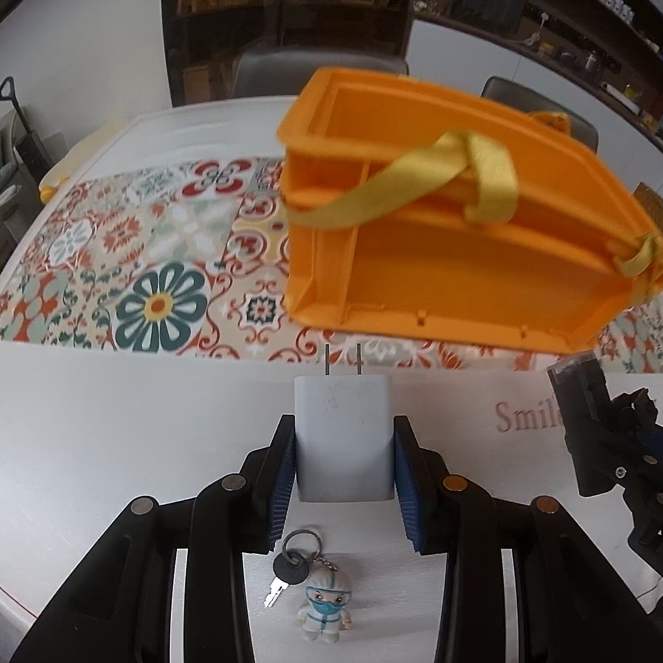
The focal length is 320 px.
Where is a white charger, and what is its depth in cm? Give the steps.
Location: (343, 412)
Edge pixels: (295, 424), (392, 422)
Span in pixels = sqrt((392 - 295)^2 + (424 - 422)^2) = 97 px
True span: about 3.4 cm
Depth = focal length * true span / span in pixels = 320 * 3.4 / 97 = 11.2 cm
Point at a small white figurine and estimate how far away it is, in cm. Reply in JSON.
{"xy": [328, 588], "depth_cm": 13.2}
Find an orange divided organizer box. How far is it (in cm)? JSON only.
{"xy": [442, 214], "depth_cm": 13.4}
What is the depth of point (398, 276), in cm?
19.4
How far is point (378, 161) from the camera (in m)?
0.109
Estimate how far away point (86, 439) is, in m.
0.171
